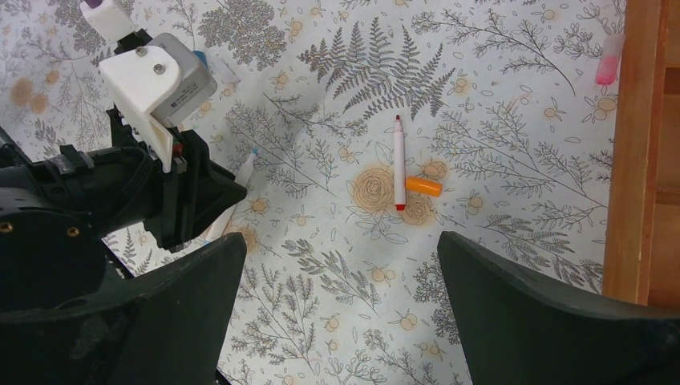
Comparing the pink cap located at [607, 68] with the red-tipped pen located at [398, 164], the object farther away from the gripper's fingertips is the pink cap.
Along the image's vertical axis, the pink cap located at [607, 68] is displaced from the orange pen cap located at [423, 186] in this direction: up.
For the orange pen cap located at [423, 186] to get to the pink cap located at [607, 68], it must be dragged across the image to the right.
